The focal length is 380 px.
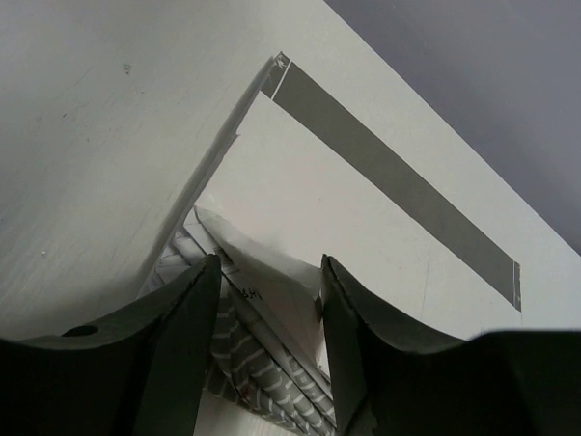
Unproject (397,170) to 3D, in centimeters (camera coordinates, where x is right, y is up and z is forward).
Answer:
(7.4, 3.3, 26.3)

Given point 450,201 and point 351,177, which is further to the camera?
point 450,201

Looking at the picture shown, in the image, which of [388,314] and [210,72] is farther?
[210,72]

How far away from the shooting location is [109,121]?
163mm

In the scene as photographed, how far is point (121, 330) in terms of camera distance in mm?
75

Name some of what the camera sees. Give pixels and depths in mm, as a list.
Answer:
- paper sheet (294, 198): 200 mm

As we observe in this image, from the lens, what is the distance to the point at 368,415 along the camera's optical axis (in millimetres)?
69

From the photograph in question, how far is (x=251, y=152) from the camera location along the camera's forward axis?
0.621 ft

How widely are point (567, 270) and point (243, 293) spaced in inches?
14.90

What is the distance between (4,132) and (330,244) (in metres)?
0.151

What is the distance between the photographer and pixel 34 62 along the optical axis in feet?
0.498

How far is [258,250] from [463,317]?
16.8cm

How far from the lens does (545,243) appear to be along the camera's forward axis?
1.233 ft

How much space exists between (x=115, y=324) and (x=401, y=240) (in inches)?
7.70

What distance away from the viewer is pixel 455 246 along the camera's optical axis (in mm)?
277

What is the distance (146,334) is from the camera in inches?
2.91

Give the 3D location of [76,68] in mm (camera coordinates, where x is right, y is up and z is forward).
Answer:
(-92, 64, 161)

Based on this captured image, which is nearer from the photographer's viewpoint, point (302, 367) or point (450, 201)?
point (302, 367)
